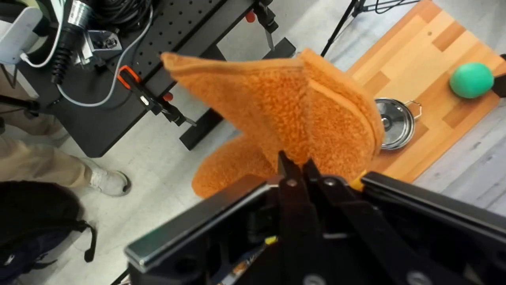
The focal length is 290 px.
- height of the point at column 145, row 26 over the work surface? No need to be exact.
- approximately 15 cm
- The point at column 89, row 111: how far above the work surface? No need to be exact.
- approximately 14 cm
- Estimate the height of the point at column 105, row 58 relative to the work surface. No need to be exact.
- approximately 16 cm
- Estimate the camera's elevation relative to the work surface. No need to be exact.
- approximately 59 cm
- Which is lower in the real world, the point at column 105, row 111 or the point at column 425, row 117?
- the point at column 425, row 117
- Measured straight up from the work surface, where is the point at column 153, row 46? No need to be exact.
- approximately 14 cm
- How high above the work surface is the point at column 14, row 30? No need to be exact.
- approximately 22 cm
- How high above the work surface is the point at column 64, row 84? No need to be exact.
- approximately 15 cm
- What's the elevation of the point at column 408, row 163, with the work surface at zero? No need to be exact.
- approximately 0 cm
